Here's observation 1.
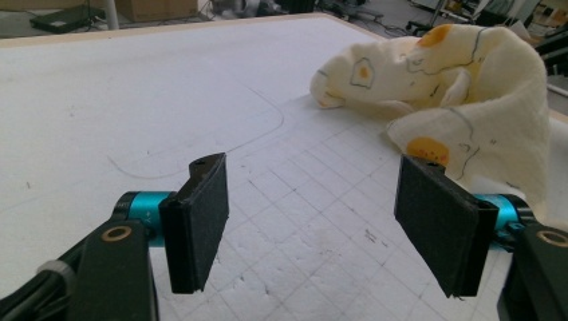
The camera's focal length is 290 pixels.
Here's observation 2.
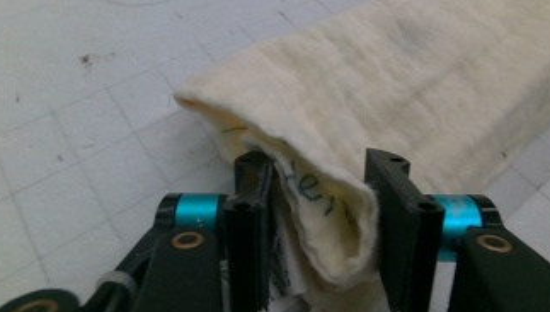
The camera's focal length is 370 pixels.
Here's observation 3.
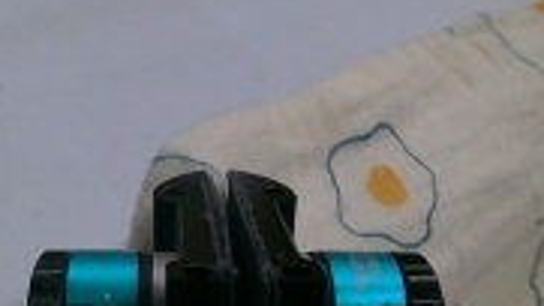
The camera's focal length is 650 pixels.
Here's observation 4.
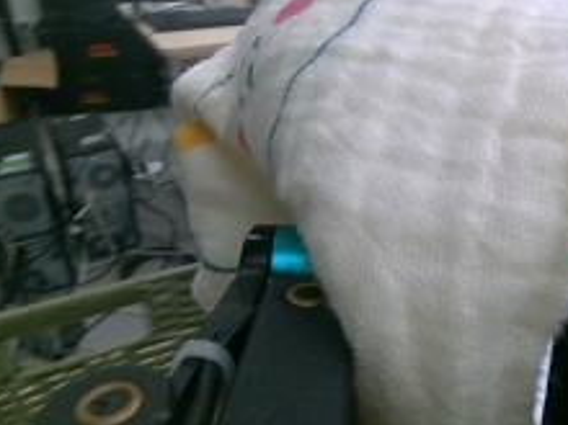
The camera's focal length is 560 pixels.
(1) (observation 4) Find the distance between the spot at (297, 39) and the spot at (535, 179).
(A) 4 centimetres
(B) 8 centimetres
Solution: A
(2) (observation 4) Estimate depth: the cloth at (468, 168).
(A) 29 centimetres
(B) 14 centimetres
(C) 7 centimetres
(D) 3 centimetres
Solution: C
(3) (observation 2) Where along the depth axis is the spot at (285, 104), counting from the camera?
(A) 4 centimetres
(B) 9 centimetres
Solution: B
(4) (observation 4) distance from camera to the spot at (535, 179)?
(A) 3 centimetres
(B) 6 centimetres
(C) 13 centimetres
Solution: B
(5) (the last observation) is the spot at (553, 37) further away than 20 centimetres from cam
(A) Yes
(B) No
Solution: B
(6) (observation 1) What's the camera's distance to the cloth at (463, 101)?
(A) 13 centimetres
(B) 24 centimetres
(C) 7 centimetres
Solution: B
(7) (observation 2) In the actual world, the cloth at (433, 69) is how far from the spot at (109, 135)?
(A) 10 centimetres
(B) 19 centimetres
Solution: A
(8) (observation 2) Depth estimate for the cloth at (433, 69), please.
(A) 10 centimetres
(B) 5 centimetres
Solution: A
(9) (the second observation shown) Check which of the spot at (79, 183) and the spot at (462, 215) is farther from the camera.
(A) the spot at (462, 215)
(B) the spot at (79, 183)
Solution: B
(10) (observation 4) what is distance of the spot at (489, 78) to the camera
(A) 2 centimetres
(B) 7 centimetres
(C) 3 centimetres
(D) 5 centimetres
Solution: B
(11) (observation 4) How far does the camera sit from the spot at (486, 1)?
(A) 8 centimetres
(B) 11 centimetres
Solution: A
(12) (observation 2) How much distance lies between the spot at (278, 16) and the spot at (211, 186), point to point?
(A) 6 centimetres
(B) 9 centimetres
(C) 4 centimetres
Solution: B
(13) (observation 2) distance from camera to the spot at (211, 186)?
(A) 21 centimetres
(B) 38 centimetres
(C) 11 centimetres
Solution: C
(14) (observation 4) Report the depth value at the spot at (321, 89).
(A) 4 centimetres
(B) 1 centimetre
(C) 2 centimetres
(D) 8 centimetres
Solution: D
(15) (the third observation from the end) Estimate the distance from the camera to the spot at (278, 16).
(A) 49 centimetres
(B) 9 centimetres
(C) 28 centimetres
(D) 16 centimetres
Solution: D
